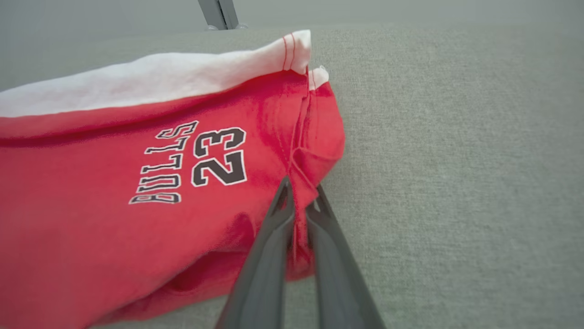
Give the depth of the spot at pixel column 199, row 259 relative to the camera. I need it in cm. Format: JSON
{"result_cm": 10.5}
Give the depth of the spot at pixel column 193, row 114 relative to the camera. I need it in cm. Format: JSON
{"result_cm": 14.4}
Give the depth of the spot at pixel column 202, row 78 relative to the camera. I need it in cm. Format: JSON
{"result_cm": 13.4}
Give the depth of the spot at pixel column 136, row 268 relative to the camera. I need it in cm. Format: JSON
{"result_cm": 9.7}
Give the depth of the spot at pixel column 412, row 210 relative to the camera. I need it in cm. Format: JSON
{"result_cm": 11.6}
